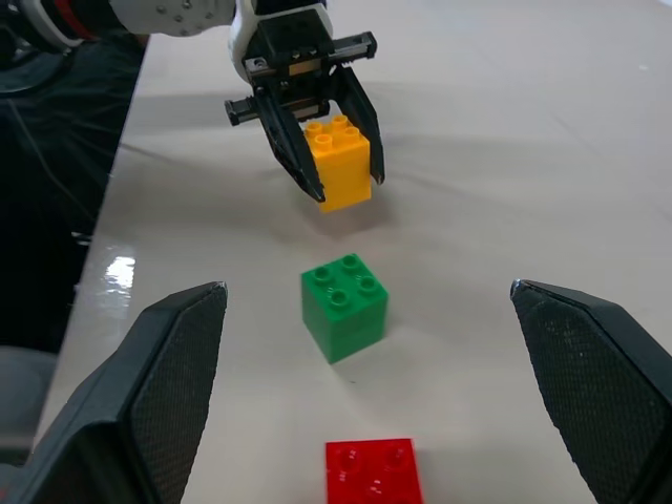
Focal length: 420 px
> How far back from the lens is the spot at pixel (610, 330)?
71 millimetres.
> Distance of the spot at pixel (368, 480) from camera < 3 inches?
Nope.
